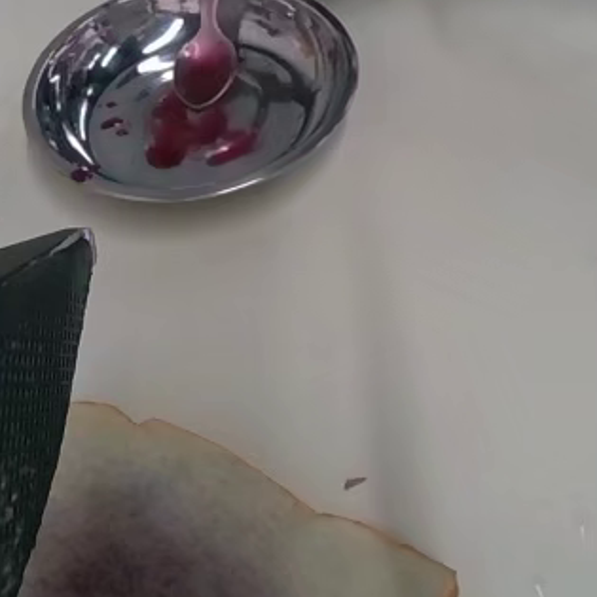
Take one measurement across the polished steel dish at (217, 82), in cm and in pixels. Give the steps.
Real span ≈ 13.6 cm
Opposite edges: (29, 130), (353, 49)
Apparent span = √((353 - 29)² + (130 - 49)²) = 334 px
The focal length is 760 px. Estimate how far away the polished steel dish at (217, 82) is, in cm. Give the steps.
Distance = focal length · real span / apparent span = 760 · 13.6 / 334 = 30.9 cm
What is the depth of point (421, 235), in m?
0.277
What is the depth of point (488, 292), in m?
0.258
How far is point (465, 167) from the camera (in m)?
0.298
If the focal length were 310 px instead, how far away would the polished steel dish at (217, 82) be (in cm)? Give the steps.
Distance = focal length · real span / apparent span = 310 · 13.6 / 334 = 12.6 cm
